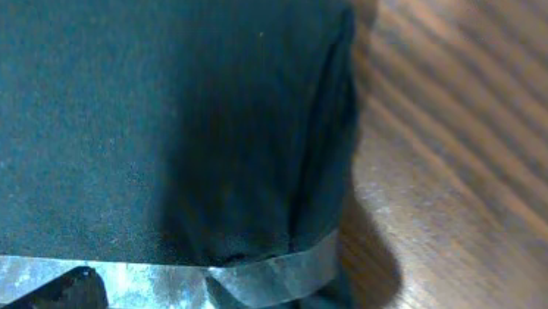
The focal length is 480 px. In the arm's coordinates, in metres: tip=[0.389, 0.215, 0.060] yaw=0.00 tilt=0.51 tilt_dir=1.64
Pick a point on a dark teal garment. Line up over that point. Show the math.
Dark teal garment: at (144, 115)
Going straight down, the gripper lands at: (323, 253)
Gap right in the image ≈ -0.047 m
Gap up in the image ≈ 0.036 m
Image right, in the arm's axes = (cos(yaw), sin(yaw)) = (cos(0.00), sin(0.00)) = (1.000, 0.000)
Image up, in the arm's axes = (-sin(yaw), cos(yaw)) = (0.000, 1.000)
Move = gap right × image right + gap up × image up = -0.047 × (1.000, 0.000) + 0.036 × (0.000, 1.000) = (-0.047, 0.036) m
Goal = tip + move = (0.389, 0.215) + (-0.047, 0.036) = (0.342, 0.251) m
Distance to move = √((-0.047)² + 0.036²) = 0.059 m
Lined up already (within 0.02 m)? 0.059 ≥ 0.02, so no
